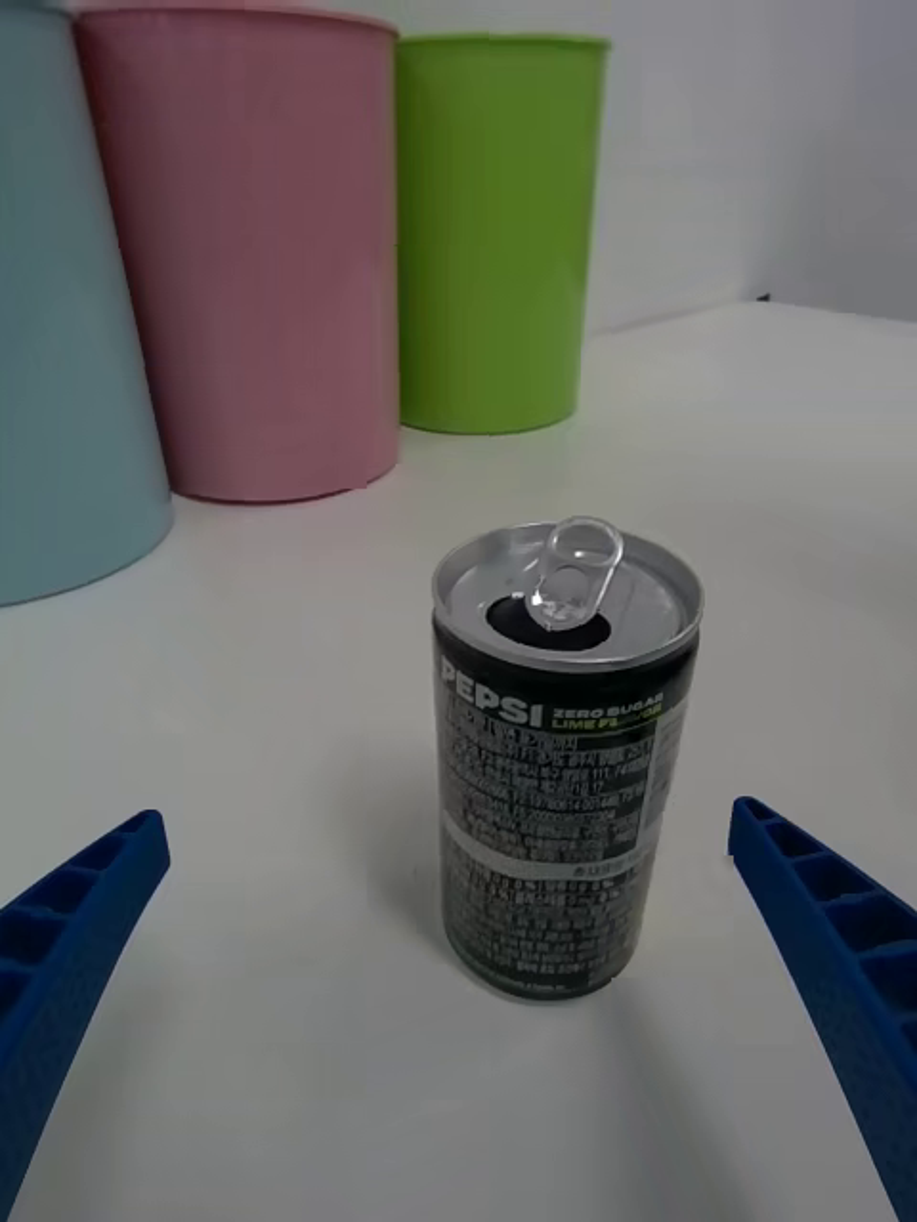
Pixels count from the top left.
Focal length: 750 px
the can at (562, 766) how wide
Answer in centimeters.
~4.8 cm

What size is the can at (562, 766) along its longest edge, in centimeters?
~11.3 cm

